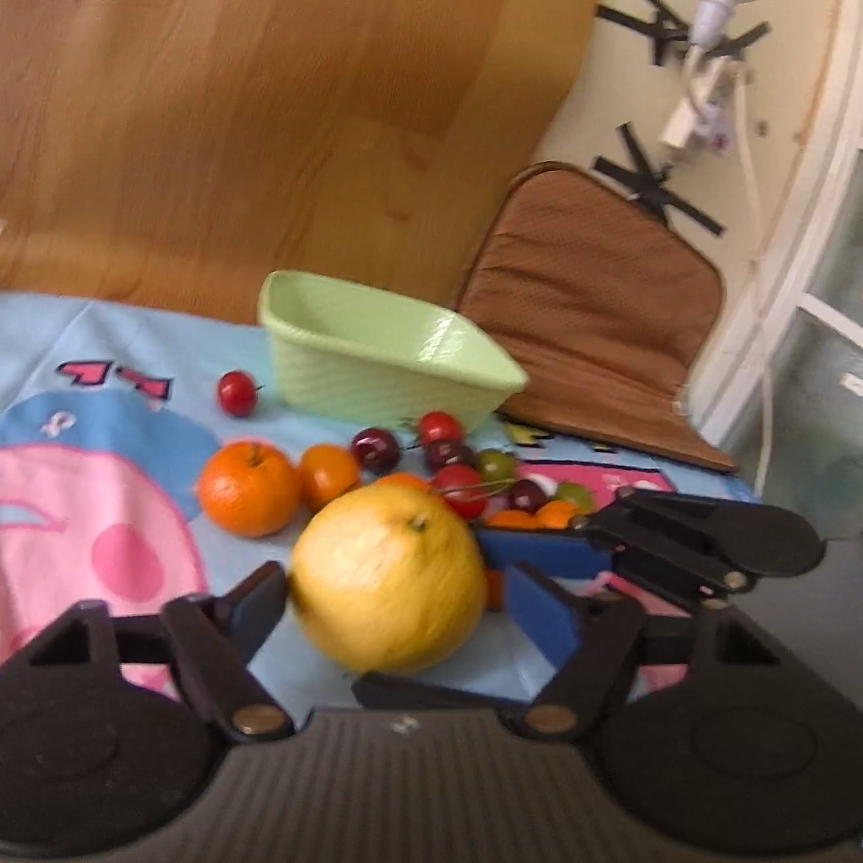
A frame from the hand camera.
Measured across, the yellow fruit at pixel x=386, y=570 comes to 5.9 centimetres.
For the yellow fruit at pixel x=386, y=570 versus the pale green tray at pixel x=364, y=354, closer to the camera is the yellow fruit.
